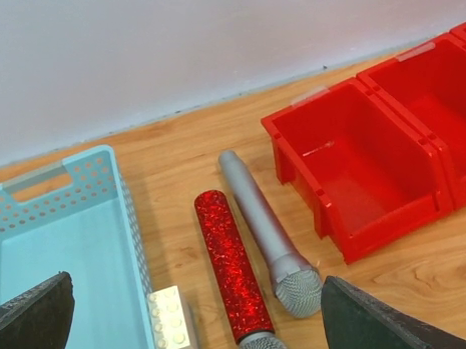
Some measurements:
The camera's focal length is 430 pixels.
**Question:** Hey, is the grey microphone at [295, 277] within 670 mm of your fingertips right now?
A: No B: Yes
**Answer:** B

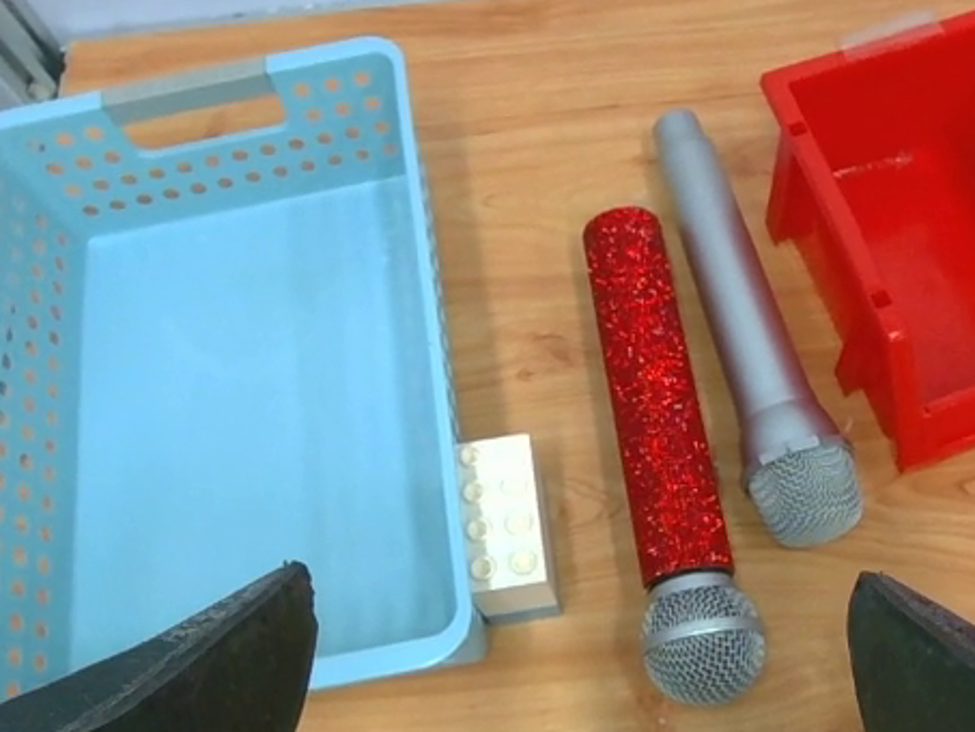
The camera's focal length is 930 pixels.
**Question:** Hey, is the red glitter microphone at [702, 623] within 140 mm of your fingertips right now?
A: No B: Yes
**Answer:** A

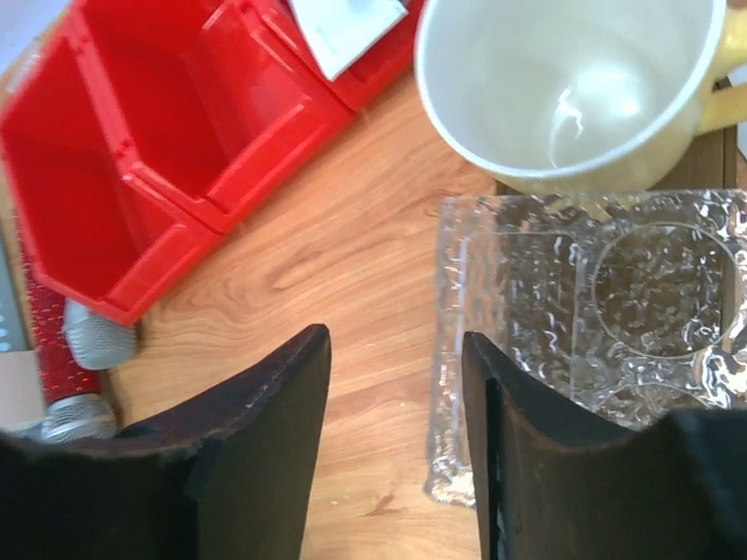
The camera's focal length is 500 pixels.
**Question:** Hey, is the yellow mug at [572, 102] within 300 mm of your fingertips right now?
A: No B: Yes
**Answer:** B

